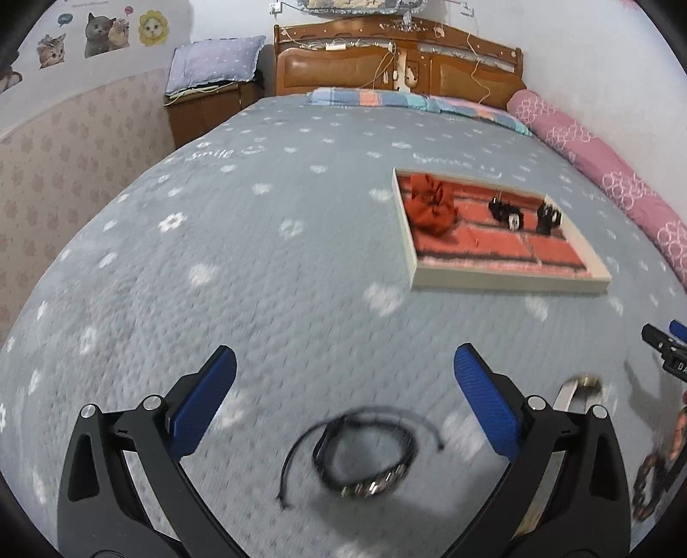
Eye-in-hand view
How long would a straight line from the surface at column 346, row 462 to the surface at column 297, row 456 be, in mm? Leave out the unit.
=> 34
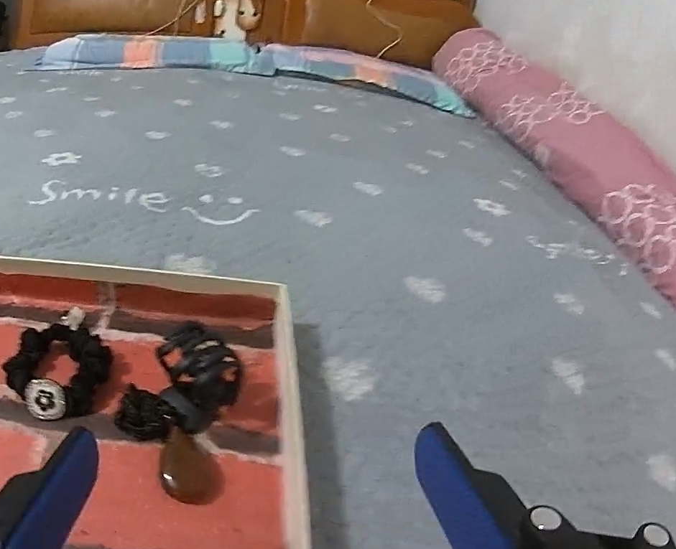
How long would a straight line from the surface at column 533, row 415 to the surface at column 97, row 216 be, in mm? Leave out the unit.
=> 412
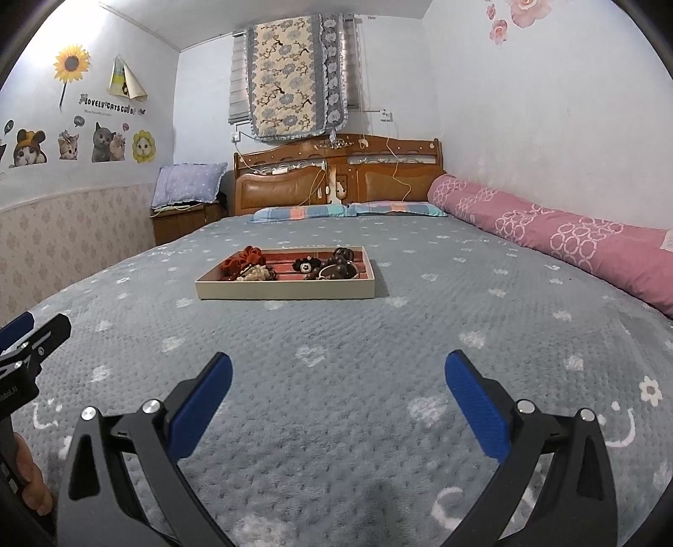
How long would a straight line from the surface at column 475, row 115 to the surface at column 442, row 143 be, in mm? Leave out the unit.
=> 632
